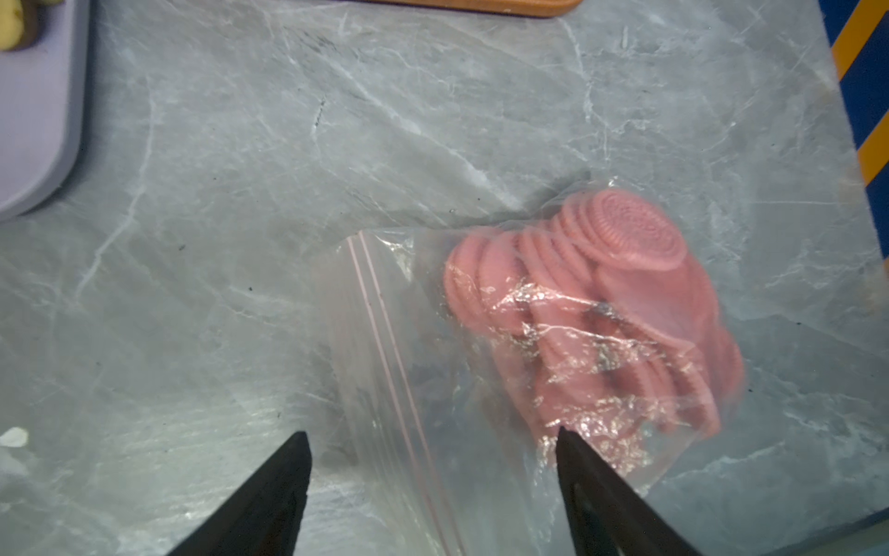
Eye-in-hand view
Question: Vertical offset of the ziploc bag at (504, 332) w.r.t. gripper axis, end-effector frame.
Answer: Up by 0.4 inches

Question: Which way to the ziploc bag at (504, 332) from the tool tip, left or right?
Answer: Right

Question: how far ahead of the gripper tips is the ziploc bag at (504, 332) along its axis
Answer: ~1.6 inches

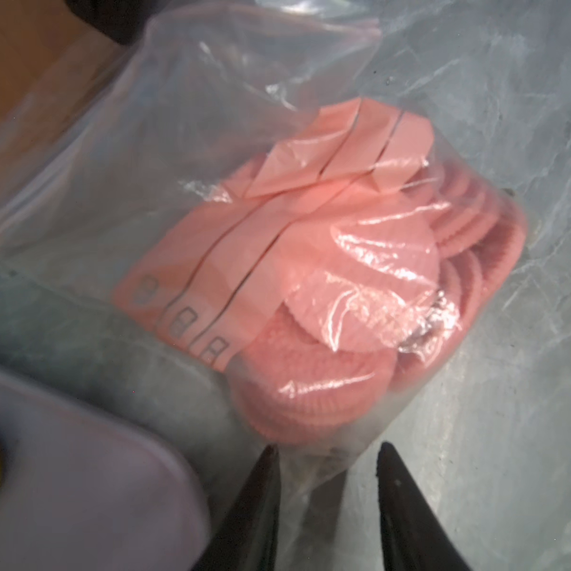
Question: Vertical offset of the ziploc bag at (272, 215) w.r.t. gripper axis, end-effector frame.
Answer: Up by 2.6 inches

Question: Which way to the ziploc bag at (272, 215) from the tool tip, left or right?
Answer: Left

Question: how far ahead of the gripper tips is the ziploc bag at (272, 215) along its axis
Answer: ~0.6 inches

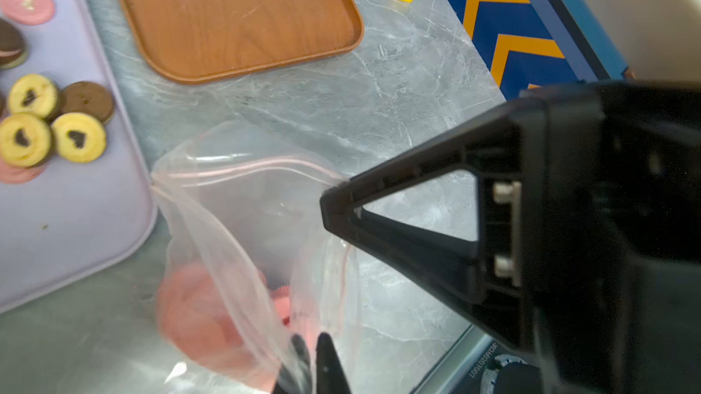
Question: Vertical offset of the wooden tray at (234, 6) w.r.t. gripper axis, end-effector frame.
Answer: Up by 4.3 inches

Question: Which way to the wooden tray at (234, 6) from the tool tip, left or right?
Answer: Left

Question: how far ahead of the gripper tips is the lilac plastic tray at (4, 242) along its axis
Answer: ~3.0 inches

